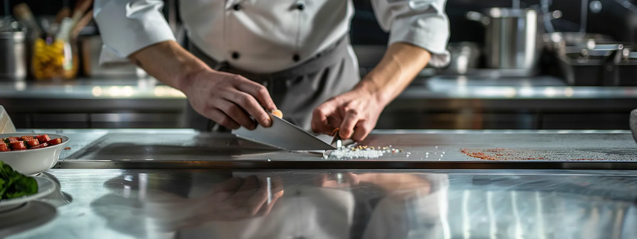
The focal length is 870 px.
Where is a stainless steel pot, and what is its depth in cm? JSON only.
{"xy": [512, 36], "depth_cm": 310.6}
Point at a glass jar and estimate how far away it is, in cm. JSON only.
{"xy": [55, 59], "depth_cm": 305.6}
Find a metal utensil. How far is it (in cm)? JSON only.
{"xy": [283, 136], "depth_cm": 156.7}
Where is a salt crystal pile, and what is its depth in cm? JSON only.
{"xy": [363, 152], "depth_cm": 153.9}
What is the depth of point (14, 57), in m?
3.04
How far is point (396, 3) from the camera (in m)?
1.92
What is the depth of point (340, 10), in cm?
196.9
